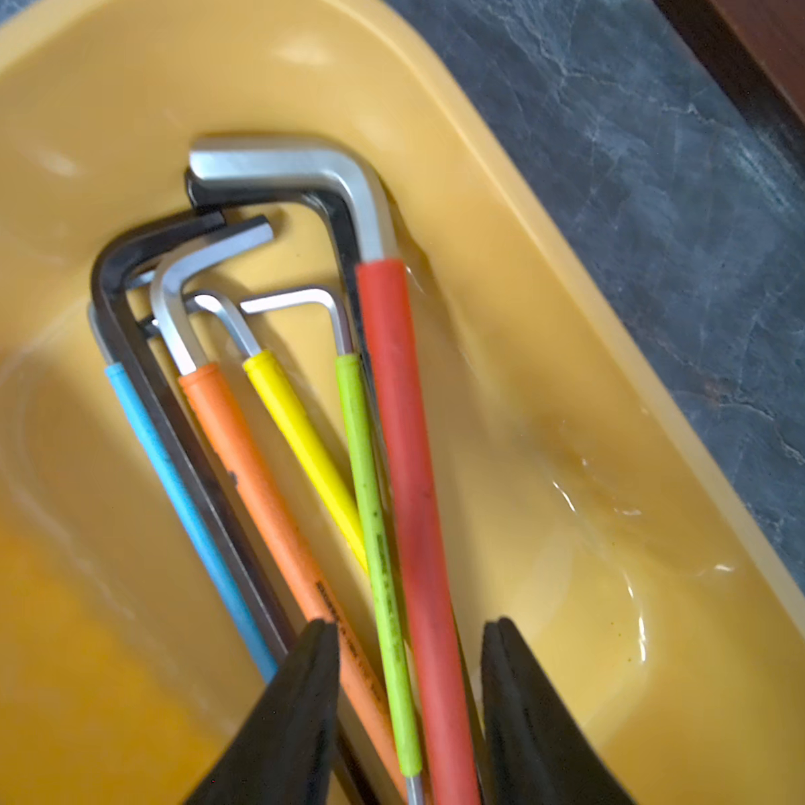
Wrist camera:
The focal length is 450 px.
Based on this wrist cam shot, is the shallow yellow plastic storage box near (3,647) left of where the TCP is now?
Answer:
Yes.
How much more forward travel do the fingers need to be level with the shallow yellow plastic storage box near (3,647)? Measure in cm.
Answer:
Approximately 0.8 centimetres.
